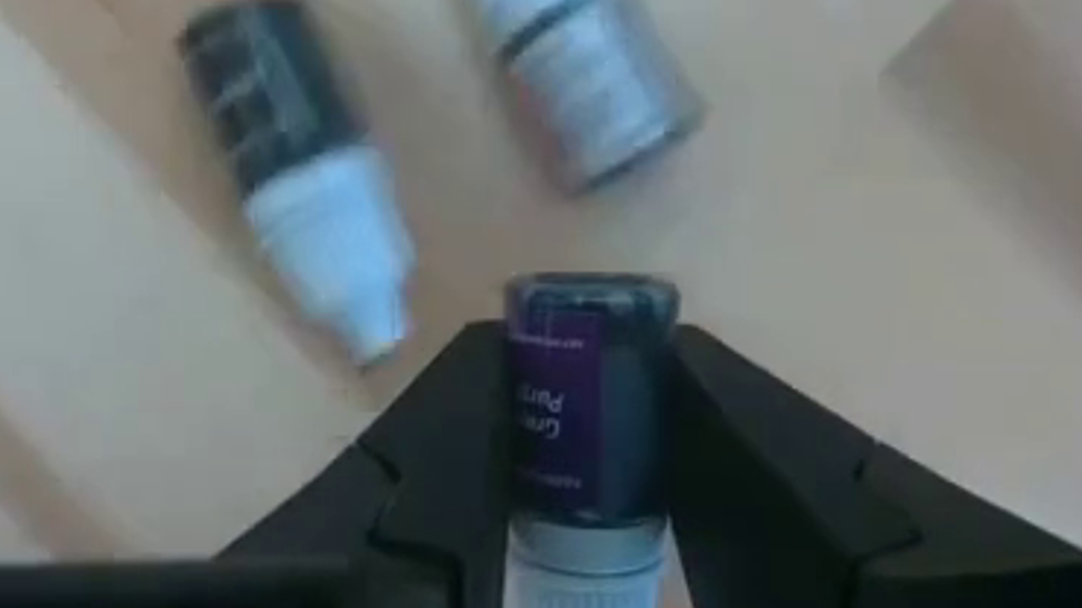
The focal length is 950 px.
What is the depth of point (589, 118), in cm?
12.4
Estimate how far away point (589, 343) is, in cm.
8.9
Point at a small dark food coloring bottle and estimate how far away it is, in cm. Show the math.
Pixel: (290, 130)
Opposite edges: (223, 4), (394, 347)
Size in the image = sqrt((394 - 223)**2 + (347 - 4)**2) = 383 px
Actual size ~ 4.9 cm
Distance = focal length * actual size / size in the image = 950 * 4.9 / 383 = 12.2 cm
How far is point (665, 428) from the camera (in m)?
0.09
